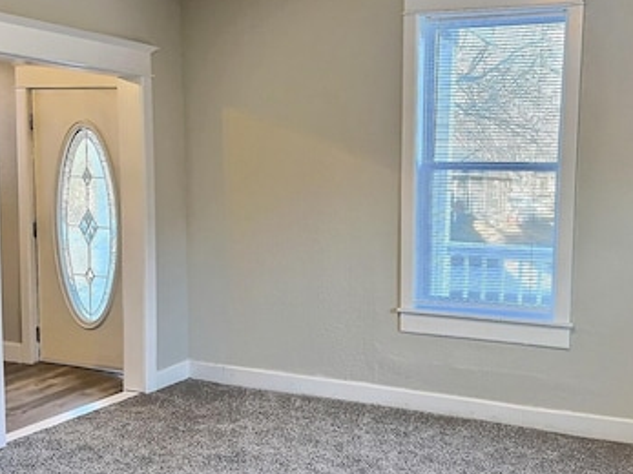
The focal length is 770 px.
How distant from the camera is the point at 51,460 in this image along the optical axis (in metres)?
3.67

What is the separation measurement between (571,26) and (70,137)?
10.7ft

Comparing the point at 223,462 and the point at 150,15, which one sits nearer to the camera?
the point at 223,462

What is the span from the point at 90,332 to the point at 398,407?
2.24m

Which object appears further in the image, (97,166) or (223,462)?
(97,166)

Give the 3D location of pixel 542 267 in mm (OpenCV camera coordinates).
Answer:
(1190, 158, 3972)

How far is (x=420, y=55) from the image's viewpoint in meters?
4.16

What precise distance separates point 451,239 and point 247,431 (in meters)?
1.49

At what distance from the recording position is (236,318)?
4851 millimetres

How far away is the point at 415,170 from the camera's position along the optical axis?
4208mm

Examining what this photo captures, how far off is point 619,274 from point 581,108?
856mm

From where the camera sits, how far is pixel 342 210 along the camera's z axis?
4.45m

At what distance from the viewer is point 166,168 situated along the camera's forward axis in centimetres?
478

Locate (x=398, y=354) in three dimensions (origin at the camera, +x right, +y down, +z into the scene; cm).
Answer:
(47, 67, 438)

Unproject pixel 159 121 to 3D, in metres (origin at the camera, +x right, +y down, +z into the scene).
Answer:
(-0.92, -0.69, 4.71)

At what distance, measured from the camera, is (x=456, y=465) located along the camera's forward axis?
3.52 metres

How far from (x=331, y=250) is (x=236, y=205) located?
69 centimetres

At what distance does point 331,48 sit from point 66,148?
6.55 feet

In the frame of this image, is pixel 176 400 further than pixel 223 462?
Yes

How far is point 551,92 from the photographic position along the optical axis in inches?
153

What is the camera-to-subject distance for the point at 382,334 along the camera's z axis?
4.42 metres
